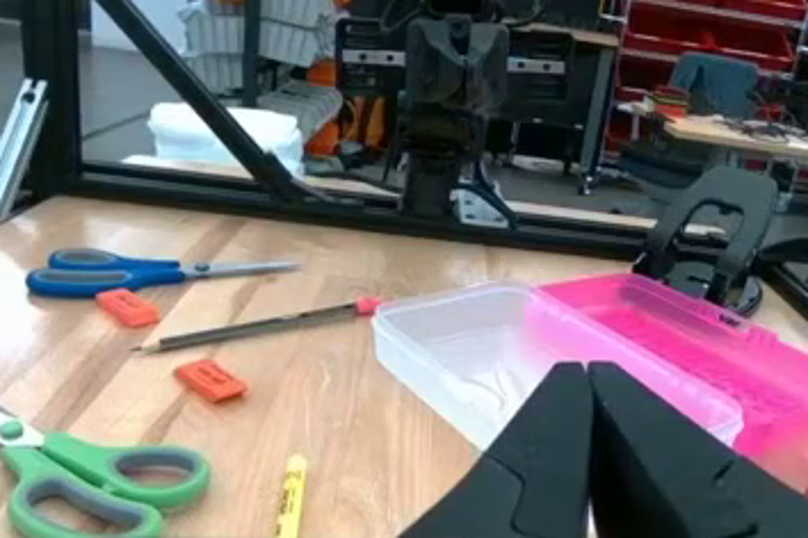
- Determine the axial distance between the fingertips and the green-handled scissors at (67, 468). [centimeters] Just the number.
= 18.6
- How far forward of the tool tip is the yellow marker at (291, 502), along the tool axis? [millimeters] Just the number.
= 186
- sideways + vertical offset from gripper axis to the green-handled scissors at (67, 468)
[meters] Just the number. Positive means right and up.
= (-0.215, -0.152)
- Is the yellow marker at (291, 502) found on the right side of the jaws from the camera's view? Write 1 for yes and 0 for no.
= 0
